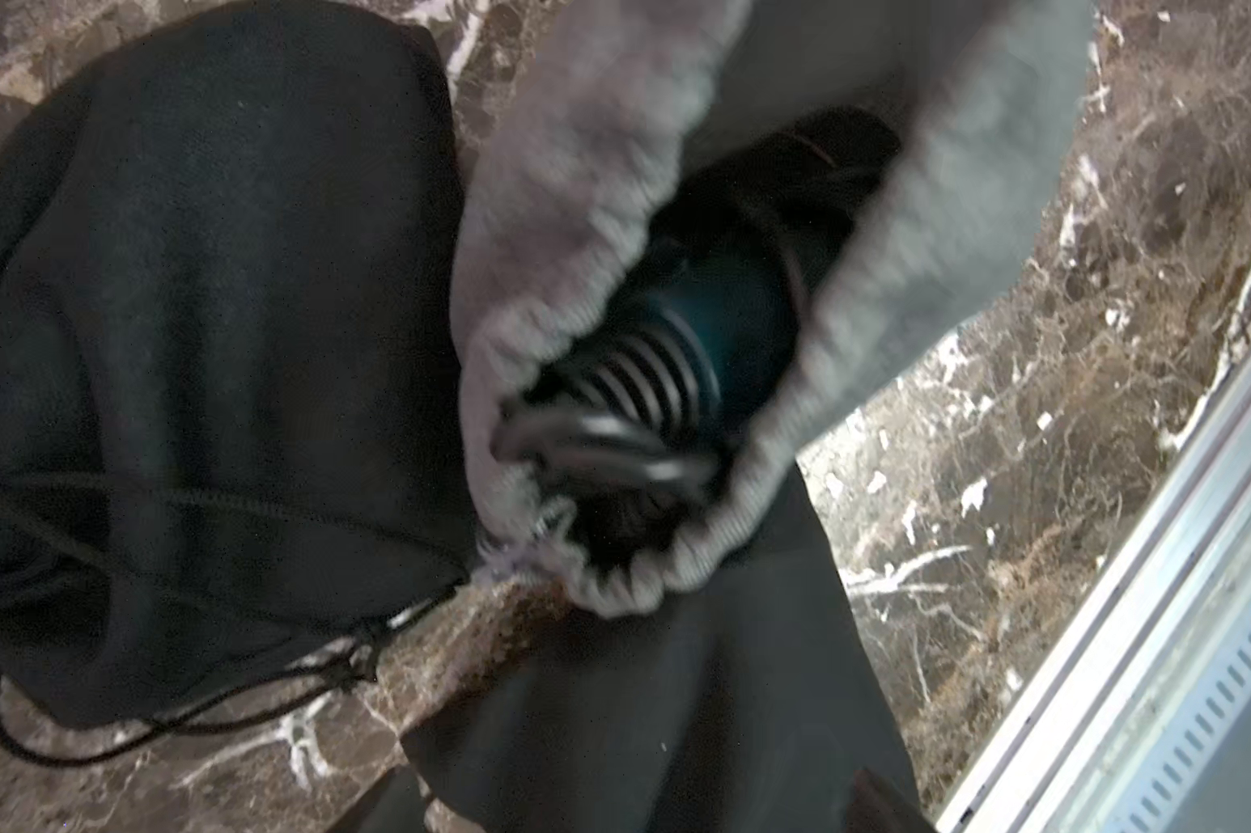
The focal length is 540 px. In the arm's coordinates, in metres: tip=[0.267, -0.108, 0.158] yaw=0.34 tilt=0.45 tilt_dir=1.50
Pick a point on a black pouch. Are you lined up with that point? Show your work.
Black pouch: at (205, 336)
Going straight down, the gripper lands at: (566, 585)
Gap right in the image ≈ -0.098 m
Gap up in the image ≈ 0.083 m
Image right, in the arm's axes = (cos(yaw), sin(yaw)) = (cos(0.34), sin(0.34)) = (0.943, 0.333)
Image up, in the arm's axes = (-sin(yaw), cos(yaw)) = (-0.333, 0.943)
Move = gap right × image right + gap up × image up = -0.098 × (0.943, 0.333) + 0.083 × (-0.333, 0.943) = (-0.120, 0.046) m
Target = tip + move = (0.267, -0.108) + (-0.120, 0.046) = (0.147, -0.062) m
Distance to move = √((-0.120)² + 0.046²) = 0.129 m
Lined up (within 0.02 m)? 0.129 ≥ 0.02, so no
